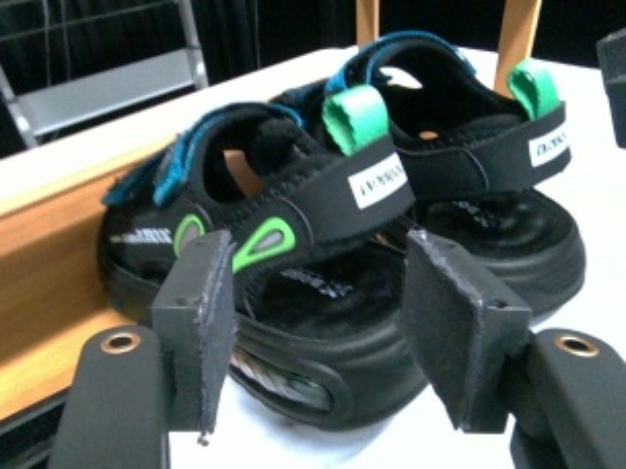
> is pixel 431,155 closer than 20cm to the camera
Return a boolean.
True
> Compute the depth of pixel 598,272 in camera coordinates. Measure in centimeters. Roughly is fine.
About 22cm from the camera.
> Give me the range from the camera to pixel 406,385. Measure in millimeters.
Roughly 134mm.
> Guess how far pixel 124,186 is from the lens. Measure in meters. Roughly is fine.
0.19m or so.
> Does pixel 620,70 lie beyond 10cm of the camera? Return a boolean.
True
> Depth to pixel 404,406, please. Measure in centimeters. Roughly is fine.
Roughly 14cm from the viewpoint.
